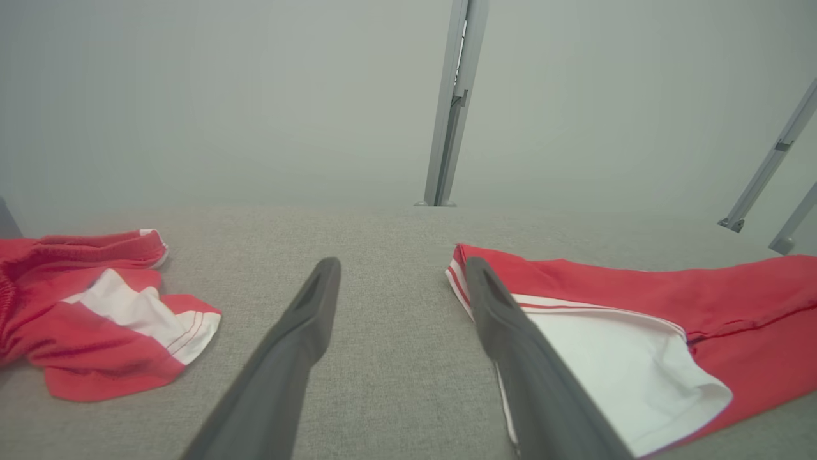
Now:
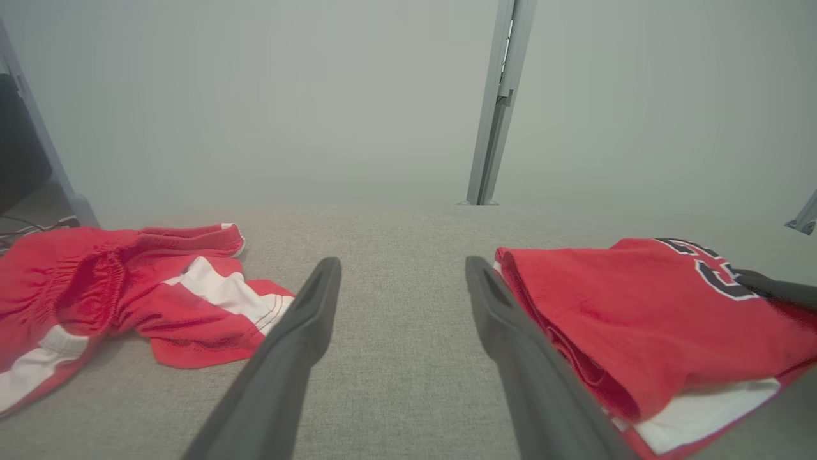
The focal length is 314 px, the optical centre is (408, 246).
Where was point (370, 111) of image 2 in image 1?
[322, 107]
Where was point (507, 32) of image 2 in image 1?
[462, 31]
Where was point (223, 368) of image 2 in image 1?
[129, 400]
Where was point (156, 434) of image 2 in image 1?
out of view
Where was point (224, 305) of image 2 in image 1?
[134, 326]
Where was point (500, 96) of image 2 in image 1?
[455, 96]
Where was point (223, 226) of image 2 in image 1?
[142, 232]
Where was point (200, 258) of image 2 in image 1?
[109, 271]
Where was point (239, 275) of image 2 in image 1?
[152, 290]
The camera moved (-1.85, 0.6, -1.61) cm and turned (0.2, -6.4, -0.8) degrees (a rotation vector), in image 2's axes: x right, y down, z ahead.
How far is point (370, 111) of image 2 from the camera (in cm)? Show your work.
In image 1: (322, 107)
Lens distortion: small
Without the rotation = (322, 107) rotated by (-0.2, 6.4, 0.8) degrees = (361, 111)
Shift in x = 361 − 370 = -9 px, too small to triangulate
Depth by eye ≈ 65.6 cm
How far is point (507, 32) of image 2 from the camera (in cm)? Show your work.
In image 1: (462, 31)
Lens distortion: small
Without the rotation = (462, 31) rotated by (-0.2, 6.4, 0.8) degrees = (502, 28)
Shift in x = 502 − 507 = -5 px, too small to triangulate
Depth by eye ≈ 60.5 cm
